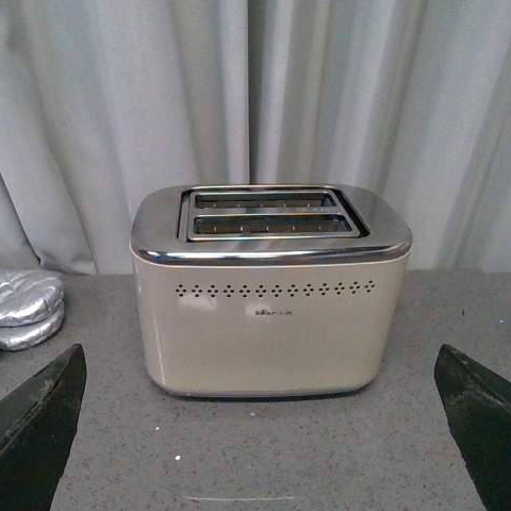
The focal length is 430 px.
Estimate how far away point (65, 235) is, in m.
0.601
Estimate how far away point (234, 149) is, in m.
0.551
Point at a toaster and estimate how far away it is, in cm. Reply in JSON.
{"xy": [270, 282], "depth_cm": 34.9}
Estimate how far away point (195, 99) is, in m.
0.534
